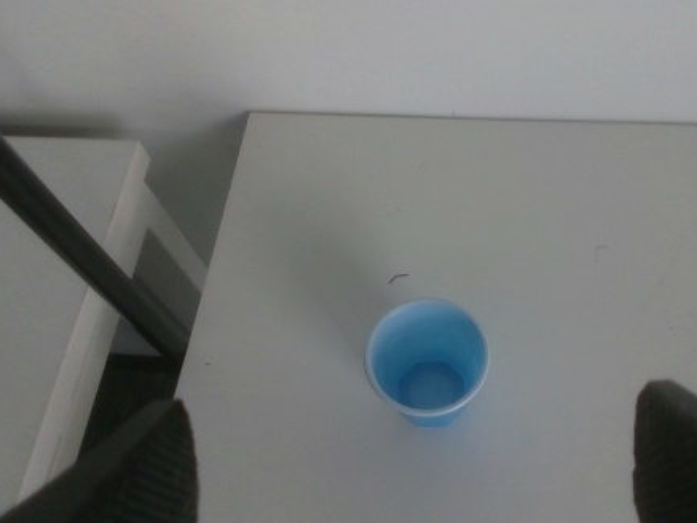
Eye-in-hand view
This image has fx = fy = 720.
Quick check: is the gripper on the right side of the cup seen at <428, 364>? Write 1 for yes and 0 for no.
0
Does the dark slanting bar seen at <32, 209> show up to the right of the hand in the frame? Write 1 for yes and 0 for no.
0
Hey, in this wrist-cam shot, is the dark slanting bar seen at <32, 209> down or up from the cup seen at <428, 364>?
up
